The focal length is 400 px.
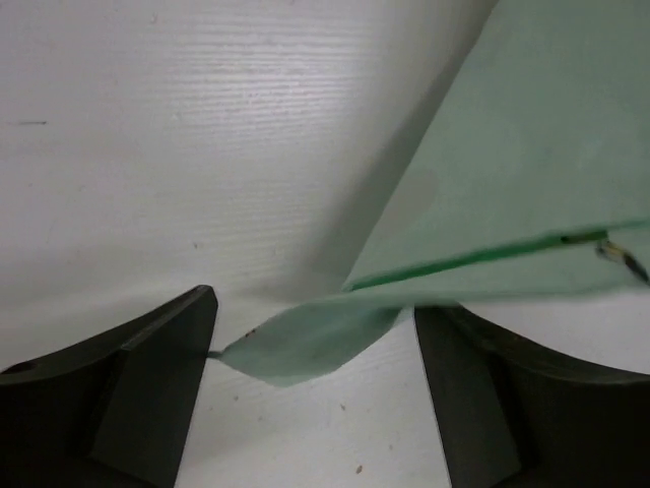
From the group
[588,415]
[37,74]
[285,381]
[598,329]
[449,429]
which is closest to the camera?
[588,415]

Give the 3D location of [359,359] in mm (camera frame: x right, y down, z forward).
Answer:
(18, 64, 233)

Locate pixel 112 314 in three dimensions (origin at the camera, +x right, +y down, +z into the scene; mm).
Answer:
(-98, 30, 180)

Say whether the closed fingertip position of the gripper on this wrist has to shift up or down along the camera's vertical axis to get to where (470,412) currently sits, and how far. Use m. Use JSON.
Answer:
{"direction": "down", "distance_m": 0.021}

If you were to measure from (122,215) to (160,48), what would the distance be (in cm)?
7.5

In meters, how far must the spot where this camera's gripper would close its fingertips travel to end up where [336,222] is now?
0.072

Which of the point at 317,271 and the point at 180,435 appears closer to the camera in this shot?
the point at 180,435

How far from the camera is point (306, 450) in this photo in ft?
0.755

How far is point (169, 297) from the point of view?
188 millimetres

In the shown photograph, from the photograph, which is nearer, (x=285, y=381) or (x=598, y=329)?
(x=285, y=381)

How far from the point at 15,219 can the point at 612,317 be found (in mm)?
398

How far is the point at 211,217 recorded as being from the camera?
18.9cm

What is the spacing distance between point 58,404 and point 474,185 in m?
0.214

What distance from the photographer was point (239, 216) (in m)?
0.194

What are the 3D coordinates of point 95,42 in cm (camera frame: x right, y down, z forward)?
(-9.6, -8.6, 16.2)

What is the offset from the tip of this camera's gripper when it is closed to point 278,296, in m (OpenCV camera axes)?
(-0.020, 0.008, 0.059)

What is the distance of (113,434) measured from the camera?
79mm

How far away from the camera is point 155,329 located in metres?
0.099

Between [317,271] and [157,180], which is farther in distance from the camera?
[317,271]

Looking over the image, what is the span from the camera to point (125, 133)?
171mm

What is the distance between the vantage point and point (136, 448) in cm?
8.8

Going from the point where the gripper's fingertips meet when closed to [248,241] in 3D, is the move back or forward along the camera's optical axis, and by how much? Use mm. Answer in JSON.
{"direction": "forward", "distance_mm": 48}

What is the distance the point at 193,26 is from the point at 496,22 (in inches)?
6.69

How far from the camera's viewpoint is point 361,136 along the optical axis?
0.212 metres

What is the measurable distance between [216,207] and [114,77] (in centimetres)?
6.9

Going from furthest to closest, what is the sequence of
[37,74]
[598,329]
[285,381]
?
[598,329], [285,381], [37,74]

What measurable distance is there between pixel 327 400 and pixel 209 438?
0.220 ft
